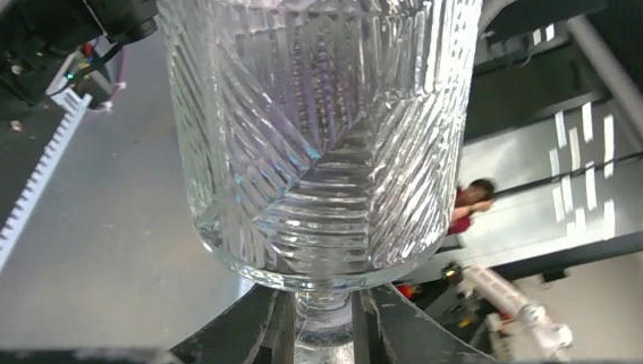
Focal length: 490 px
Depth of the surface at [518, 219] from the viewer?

4156 mm

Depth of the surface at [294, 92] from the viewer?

85 mm

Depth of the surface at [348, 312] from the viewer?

117 mm

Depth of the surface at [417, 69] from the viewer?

87 mm

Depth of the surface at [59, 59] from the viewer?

520 mm

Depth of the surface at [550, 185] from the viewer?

4209 mm

